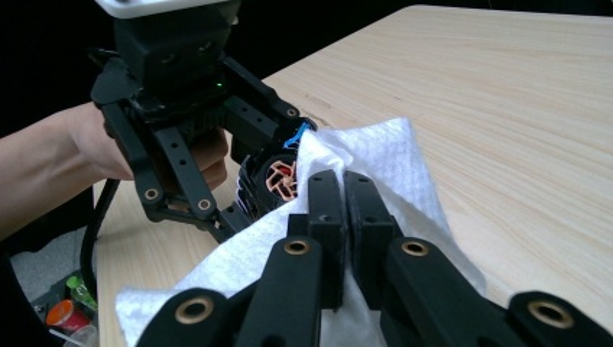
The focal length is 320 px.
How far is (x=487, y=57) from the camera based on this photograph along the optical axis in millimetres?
368

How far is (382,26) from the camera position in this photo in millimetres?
536

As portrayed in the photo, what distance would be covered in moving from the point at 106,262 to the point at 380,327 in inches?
11.34

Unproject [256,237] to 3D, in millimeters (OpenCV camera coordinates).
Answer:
(-16, 20, 99)

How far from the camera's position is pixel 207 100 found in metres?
0.16

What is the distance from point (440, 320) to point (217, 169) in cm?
17.7

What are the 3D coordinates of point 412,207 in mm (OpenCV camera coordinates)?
(38, 12, 112)

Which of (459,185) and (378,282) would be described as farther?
(459,185)

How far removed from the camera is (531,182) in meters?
0.22

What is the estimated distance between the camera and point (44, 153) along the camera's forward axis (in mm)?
215

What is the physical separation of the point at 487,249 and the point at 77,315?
49.16 inches

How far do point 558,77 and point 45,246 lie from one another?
5.223 ft

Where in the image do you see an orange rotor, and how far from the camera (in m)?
[281, 178], 0.148 m

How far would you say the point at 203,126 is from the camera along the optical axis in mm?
172

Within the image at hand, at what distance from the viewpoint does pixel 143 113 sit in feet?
0.47

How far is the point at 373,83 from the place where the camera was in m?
0.40

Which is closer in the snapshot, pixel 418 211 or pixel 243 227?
pixel 418 211

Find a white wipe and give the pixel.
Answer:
(393, 155)

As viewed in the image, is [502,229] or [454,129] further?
[454,129]
